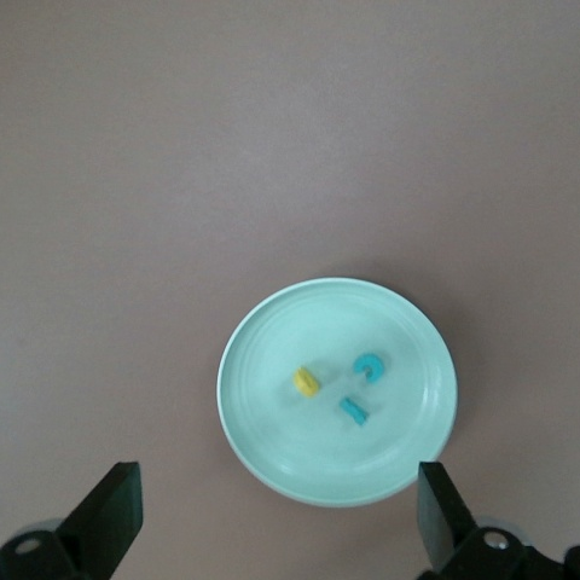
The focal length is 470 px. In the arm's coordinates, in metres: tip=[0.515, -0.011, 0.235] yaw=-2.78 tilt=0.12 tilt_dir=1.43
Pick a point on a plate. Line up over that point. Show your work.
Plate: pixel (297, 441)
Spot straight below the gripper: (315, 314)
Offset right in the picture ~ -0.017 m
Offset up in the picture ~ -0.115 m
Picture right, in the arm's axes = (cos(yaw), sin(yaw)) = (cos(-2.78), sin(-2.78)) = (-0.935, -0.354)
Picture up, in the arm's axes = (-sin(yaw), cos(yaw)) = (0.354, -0.935)
Move = offset right * picture right + offset up * picture up = -0.017 * (-0.935, -0.354) + (-0.115) * (0.354, -0.935) = (-0.025, 0.114) m
New position = tip + move = (0.515, -0.011) + (-0.025, 0.114) = (0.490, 0.103) m
Distance to move = sqrt((-0.025)**2 + 0.114**2) = 0.117 m
Lined up before moving (within 0.02 m)? 0.117 >= 0.02, so no
